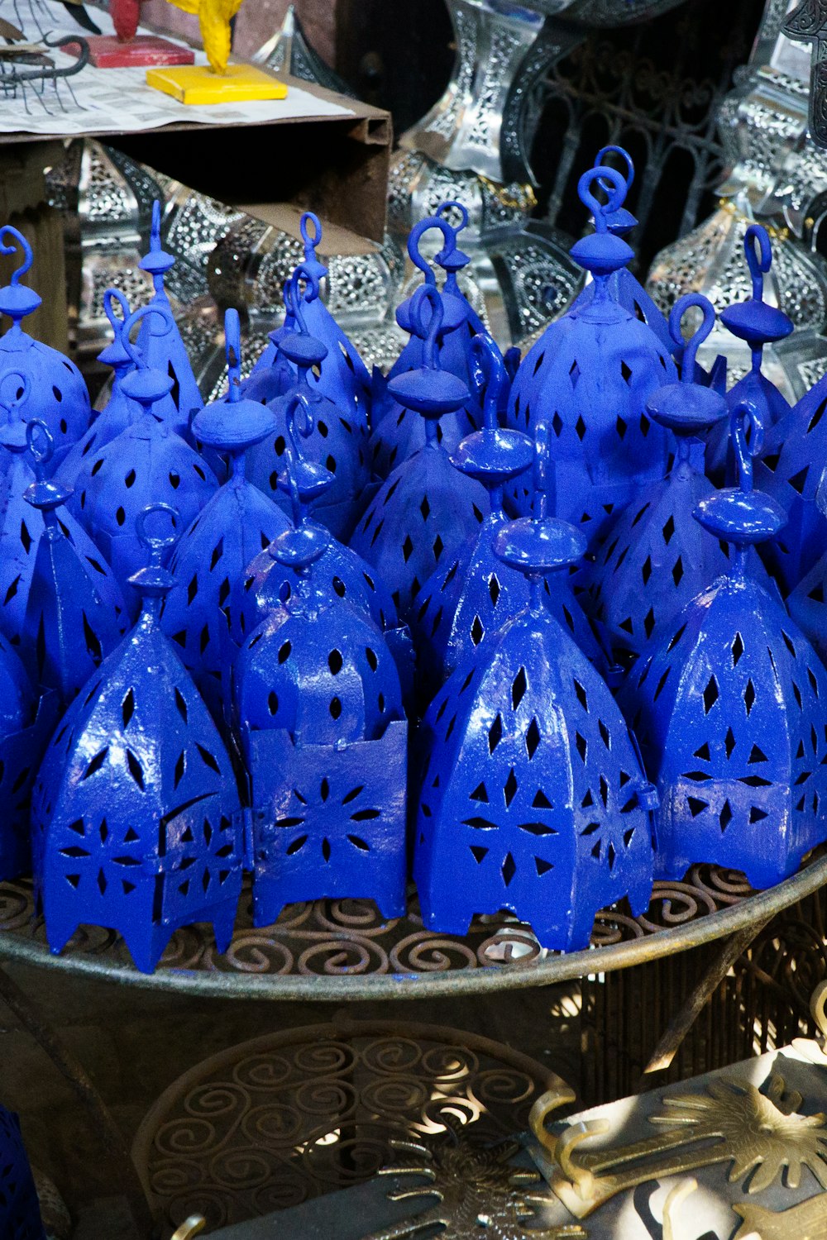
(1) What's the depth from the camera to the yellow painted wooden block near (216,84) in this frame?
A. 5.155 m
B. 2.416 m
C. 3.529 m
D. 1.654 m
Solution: D
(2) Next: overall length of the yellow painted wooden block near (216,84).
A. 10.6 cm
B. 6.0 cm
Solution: A
